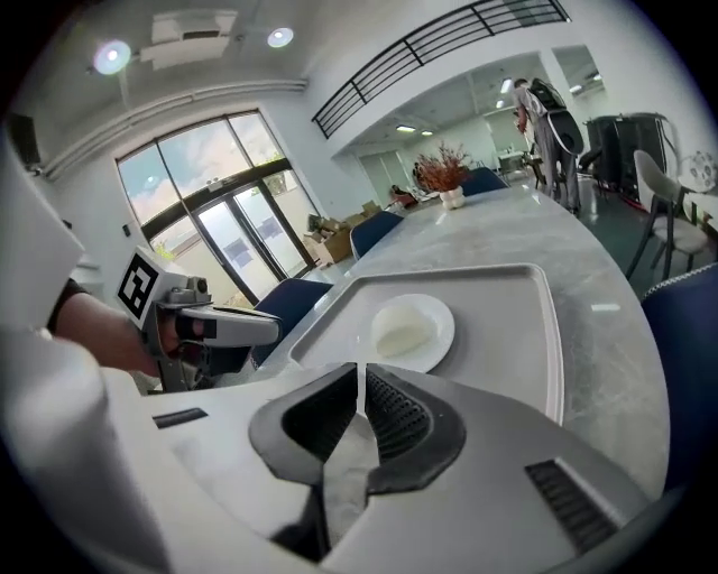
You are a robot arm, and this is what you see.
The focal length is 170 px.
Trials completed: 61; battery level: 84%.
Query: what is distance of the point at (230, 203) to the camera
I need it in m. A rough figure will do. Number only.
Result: 2.8
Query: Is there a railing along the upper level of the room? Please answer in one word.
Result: Yes
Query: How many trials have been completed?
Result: A total of 61 trials have been completed.
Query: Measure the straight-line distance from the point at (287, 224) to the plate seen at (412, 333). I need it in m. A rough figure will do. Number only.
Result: 4.0
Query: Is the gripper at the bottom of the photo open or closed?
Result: The gripper is closed, with its jaws holding a flat metallic object.
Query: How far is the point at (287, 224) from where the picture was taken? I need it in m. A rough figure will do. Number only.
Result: 3.6
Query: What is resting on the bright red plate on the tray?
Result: The plate is white rather than red, and a pale, rounded item rests on it.
